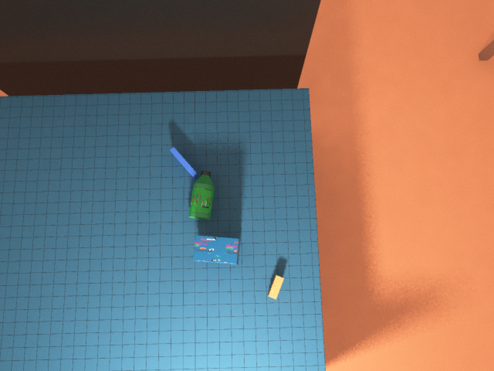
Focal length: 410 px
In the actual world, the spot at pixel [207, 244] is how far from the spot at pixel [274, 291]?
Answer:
10.0 inches
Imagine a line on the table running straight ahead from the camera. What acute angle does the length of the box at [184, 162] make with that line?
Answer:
40°
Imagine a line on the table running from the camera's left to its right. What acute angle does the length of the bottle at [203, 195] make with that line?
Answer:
83°
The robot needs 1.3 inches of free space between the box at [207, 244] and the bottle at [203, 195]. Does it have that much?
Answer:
Yes
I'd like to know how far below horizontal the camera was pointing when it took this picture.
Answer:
79°
